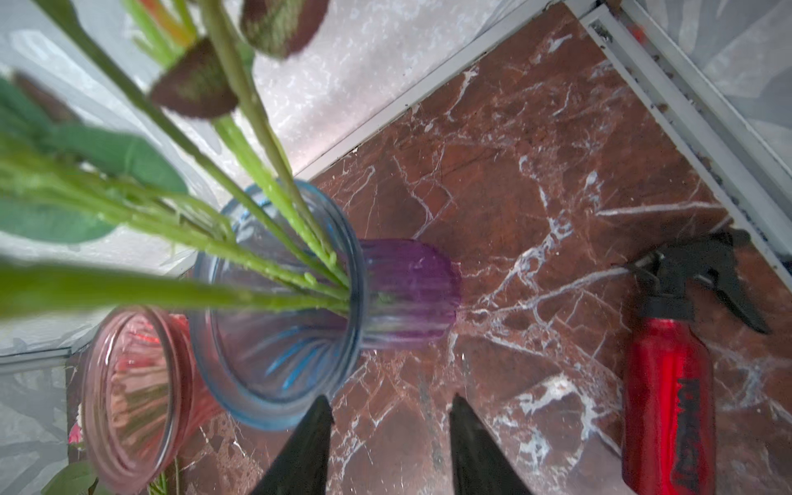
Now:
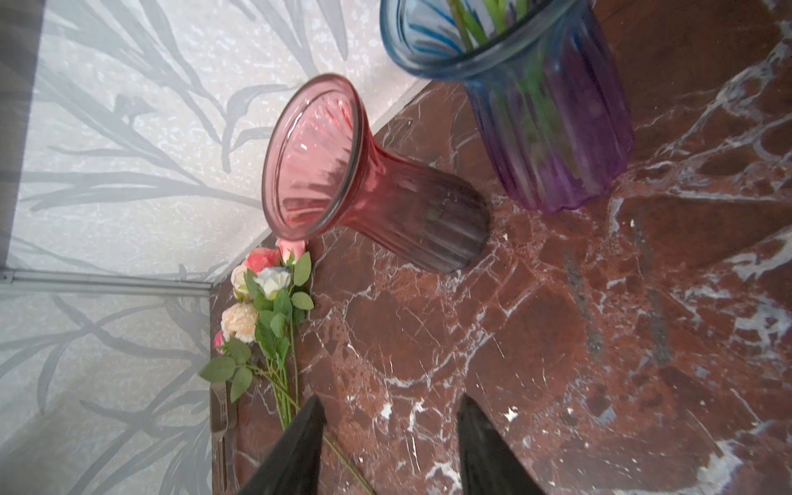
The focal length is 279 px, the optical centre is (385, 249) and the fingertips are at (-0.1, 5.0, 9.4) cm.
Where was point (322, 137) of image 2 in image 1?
[142, 358]
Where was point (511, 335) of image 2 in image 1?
[378, 444]
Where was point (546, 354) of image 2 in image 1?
[404, 463]
